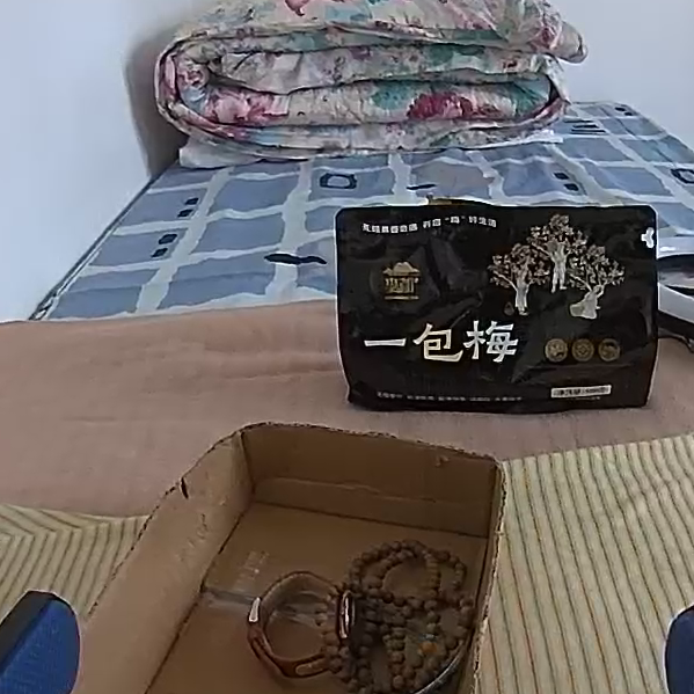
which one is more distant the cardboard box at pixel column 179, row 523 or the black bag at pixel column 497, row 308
The black bag
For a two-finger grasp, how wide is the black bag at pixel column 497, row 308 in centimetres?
Roughly 15.1 cm
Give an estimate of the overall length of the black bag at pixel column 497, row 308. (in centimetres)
Roughly 23.5 cm
